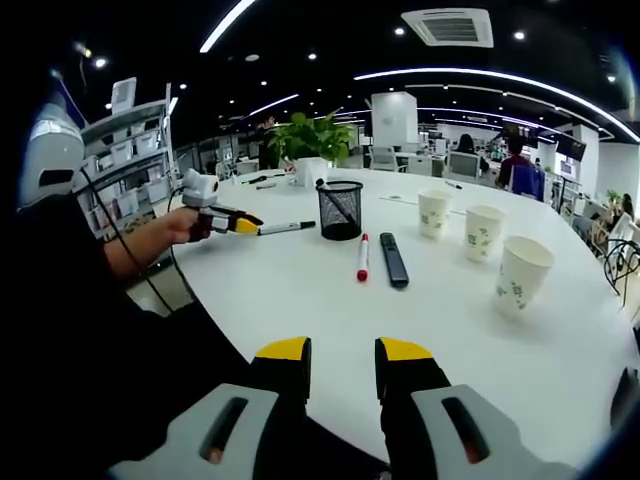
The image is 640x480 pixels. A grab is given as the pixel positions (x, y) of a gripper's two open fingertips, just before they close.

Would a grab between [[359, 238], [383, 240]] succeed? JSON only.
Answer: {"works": false, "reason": "off_balance"}

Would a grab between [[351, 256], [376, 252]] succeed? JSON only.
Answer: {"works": true}

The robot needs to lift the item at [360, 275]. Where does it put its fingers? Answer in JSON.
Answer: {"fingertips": [[353, 255], [374, 256]]}

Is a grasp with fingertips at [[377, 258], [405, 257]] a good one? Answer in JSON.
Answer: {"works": true}

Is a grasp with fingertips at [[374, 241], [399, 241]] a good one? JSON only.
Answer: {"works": false, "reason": "off_balance"}

